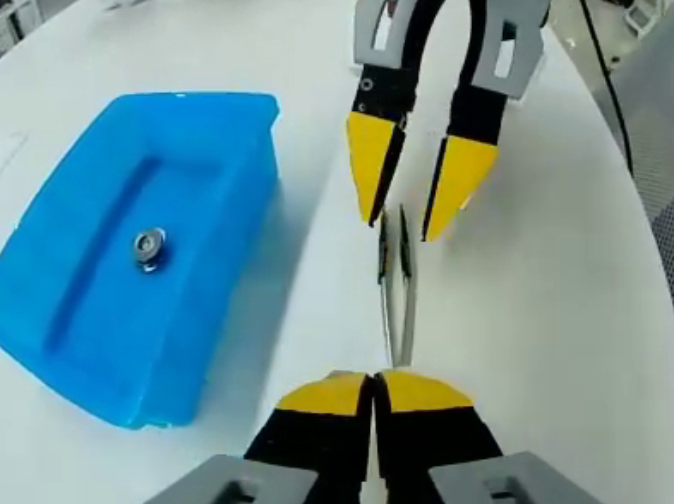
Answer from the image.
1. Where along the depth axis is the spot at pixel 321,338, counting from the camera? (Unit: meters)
0.161 meters
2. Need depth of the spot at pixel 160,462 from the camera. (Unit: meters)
0.128 meters
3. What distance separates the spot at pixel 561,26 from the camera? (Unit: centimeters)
207.1 centimeters
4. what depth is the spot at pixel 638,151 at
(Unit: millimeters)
231 millimeters
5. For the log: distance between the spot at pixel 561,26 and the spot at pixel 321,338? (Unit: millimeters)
3191 millimeters
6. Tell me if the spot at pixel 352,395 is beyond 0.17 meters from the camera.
no
